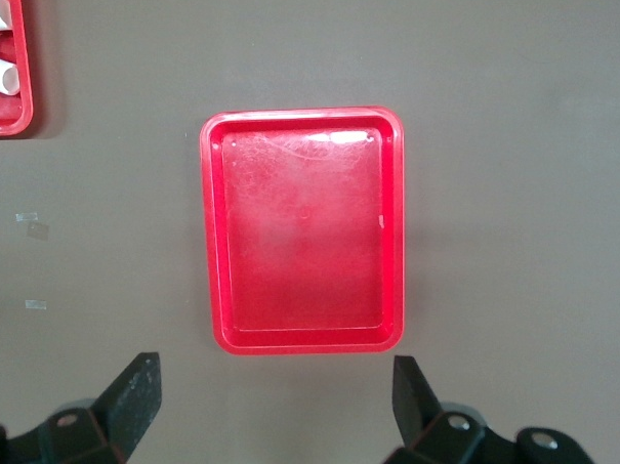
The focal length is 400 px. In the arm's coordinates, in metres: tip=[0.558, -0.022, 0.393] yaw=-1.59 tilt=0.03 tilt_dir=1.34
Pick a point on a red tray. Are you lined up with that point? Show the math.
Red tray: at (305, 213)
Where the gripper would land: (306, 231)
Error right in the image ~ 0.000 m
Error up in the image ~ 0.025 m
Image right, in the arm's axes = (cos(yaw), sin(yaw)) = (cos(-1.59), sin(-1.59)) = (-0.019, -1.000)
Image up, in the arm's axes = (-sin(yaw), cos(yaw)) = (1.000, -0.019)
Move = error right * image right + error up * image up = 0.000 * (-0.019, -1.000) + 0.025 * (1.000, -0.019) = (0.025, 0.000) m
Target = tip + move = (0.558, -0.022) + (0.025, 0.000) = (0.583, -0.022) m
Length of the move = sqrt(0.025**2 + 0.000**2) = 0.025 m
Lined up (within 0.02 m)? 0.025 >= 0.02, so no
